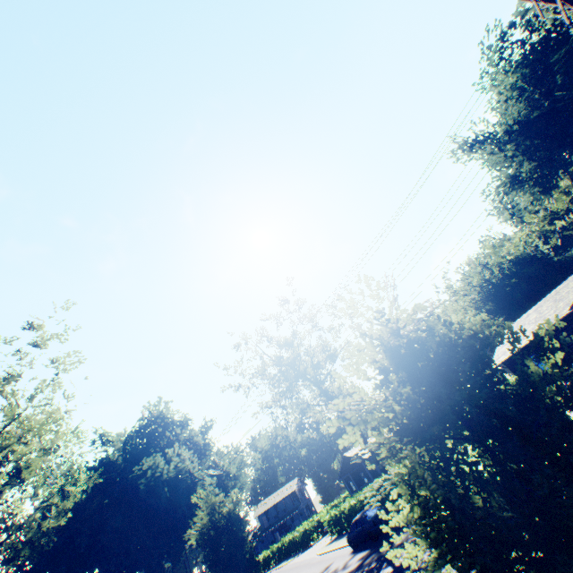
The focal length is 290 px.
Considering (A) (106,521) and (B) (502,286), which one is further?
(B) (502,286)

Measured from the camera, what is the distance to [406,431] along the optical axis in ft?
10.6

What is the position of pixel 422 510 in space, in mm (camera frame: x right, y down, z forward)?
(1539, 2544, 3250)

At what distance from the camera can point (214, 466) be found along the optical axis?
45.1 meters

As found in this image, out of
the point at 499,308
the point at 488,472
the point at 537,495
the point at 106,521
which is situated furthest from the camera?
the point at 499,308

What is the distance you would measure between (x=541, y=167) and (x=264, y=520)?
81.8 m

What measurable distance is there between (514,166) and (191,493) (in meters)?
61.3

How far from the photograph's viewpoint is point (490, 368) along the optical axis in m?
3.33

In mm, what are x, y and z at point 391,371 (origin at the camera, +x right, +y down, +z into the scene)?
(1272, 1023, 3463)

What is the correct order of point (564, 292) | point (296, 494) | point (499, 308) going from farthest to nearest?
point (296, 494), point (499, 308), point (564, 292)

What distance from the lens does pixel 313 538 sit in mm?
40969

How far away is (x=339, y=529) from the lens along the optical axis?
32.0m

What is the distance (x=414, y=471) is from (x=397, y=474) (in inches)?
23.3

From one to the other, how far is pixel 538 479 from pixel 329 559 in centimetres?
3105

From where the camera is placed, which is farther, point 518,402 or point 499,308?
point 499,308

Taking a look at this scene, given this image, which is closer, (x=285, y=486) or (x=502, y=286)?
(x=502, y=286)

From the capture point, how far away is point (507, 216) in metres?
65.8

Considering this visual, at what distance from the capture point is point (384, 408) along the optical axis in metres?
3.56

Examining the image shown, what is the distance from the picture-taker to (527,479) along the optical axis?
2963 mm

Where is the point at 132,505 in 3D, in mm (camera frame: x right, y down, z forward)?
(-17401, 24808, 32469)

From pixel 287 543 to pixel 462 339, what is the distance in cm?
5757

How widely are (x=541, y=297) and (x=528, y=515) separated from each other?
5677 centimetres

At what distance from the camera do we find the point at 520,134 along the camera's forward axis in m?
36.0
